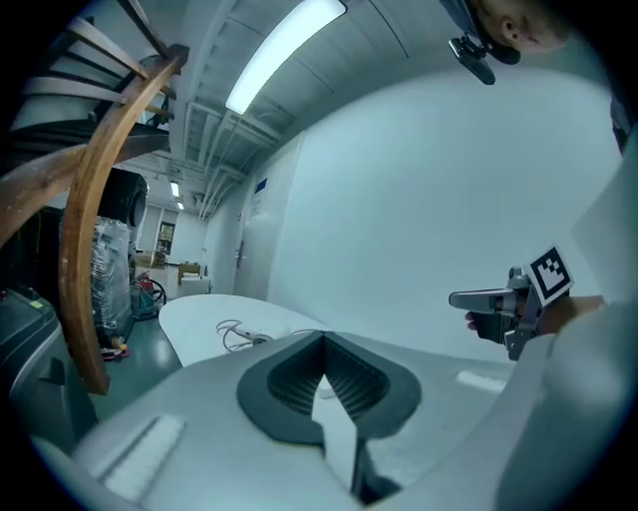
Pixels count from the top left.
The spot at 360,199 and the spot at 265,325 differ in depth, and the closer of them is the spot at 265,325.
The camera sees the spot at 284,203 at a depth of 106.1 centimetres.
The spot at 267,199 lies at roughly 131.8 centimetres from the camera.
